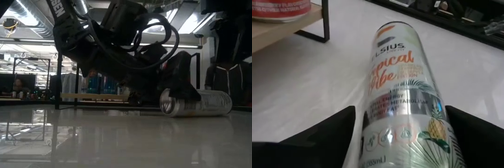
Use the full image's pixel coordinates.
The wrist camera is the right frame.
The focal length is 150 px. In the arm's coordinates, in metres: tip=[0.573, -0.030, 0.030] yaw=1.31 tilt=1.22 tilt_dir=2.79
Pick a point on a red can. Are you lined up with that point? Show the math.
Red can: pixel (275, 7)
Going straight down, the gripper lands at: (397, 111)
Offset right in the image ≈ -0.106 m
Offset up in the image ≈ 0.059 m
Image right, in the arm's axes = (cos(yaw), sin(yaw)) = (cos(1.31), sin(1.31)) = (0.258, 0.966)
Image up, in the arm's axes = (-sin(yaw), cos(yaw)) = (-0.966, 0.258)
Move = offset right × image right + offset up × image up = -0.106 × (0.258, 0.966) + 0.059 × (-0.966, 0.258) = (-0.084, -0.087) m
Target = tip + move = (0.573, -0.030) + (-0.084, -0.087) = (0.489, -0.117) m
Distance to move = √((-0.084)² + (-0.087)²) = 0.121 m
Lined up (within 0.02 m)? 0.121 ≥ 0.02, so no
